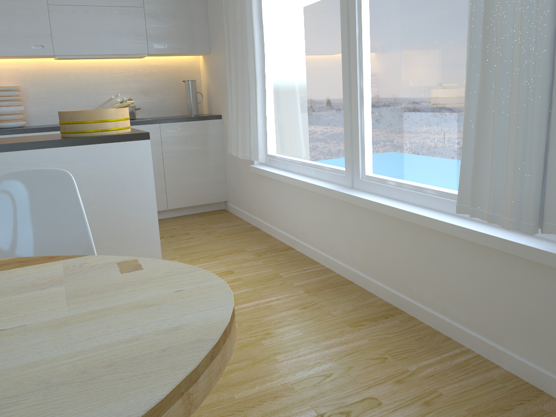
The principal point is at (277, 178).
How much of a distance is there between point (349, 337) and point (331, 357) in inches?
7.4

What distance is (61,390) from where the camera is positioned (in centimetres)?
67

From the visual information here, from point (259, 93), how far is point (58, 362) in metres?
3.01

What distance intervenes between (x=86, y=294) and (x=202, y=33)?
4025mm

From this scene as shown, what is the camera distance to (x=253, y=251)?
3.49 metres

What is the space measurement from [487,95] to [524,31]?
25 centimetres

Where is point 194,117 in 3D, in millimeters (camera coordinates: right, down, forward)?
(-791, -571, 4529)

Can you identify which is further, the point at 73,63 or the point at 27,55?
the point at 73,63

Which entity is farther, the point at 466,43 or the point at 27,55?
the point at 27,55

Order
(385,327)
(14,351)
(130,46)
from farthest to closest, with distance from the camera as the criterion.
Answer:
(130,46), (385,327), (14,351)

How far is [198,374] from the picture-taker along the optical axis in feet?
2.35

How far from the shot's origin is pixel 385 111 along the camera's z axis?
2.53m

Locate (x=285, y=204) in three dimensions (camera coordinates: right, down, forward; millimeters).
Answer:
(55, 199, 3578)

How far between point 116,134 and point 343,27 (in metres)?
1.39

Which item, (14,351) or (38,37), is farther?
(38,37)

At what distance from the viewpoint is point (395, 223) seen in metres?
2.42

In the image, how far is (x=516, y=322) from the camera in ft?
6.01

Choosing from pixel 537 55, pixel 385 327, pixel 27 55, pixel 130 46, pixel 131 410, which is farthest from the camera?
pixel 130 46

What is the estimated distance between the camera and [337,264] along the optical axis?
2969mm

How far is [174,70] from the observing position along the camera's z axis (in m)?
4.97

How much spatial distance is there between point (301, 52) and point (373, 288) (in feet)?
5.35

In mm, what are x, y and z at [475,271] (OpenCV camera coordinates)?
(816, 383, 1981)

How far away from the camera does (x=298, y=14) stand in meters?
3.24
